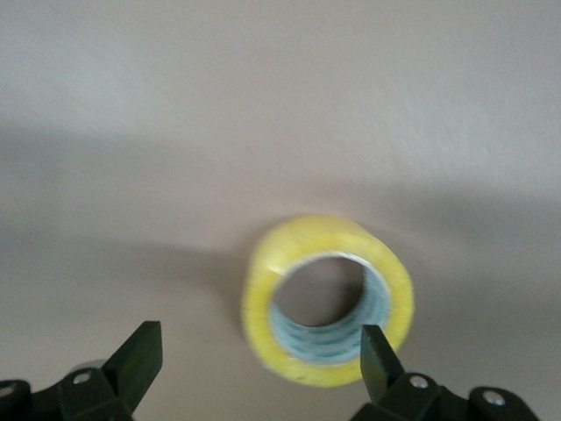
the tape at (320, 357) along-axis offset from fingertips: 7 centimeters.
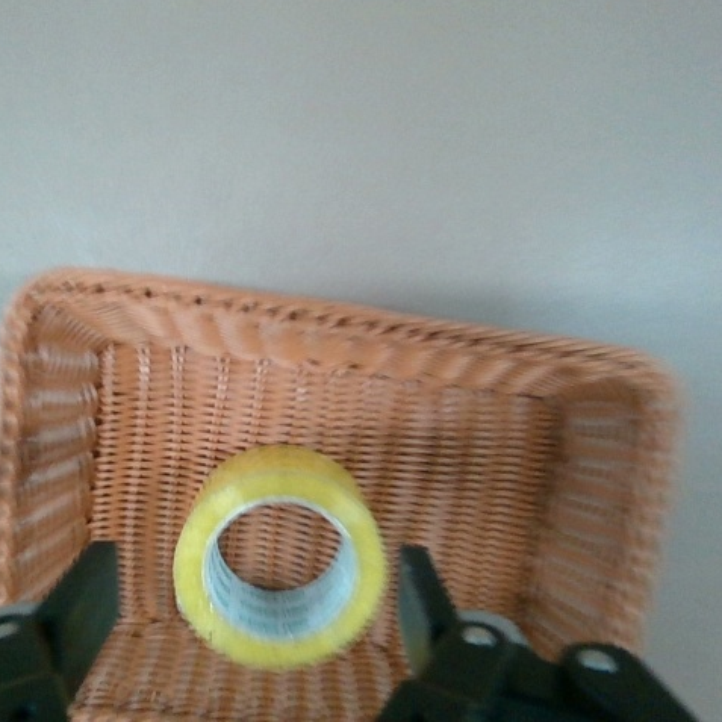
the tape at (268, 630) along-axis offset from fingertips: 15 centimeters.
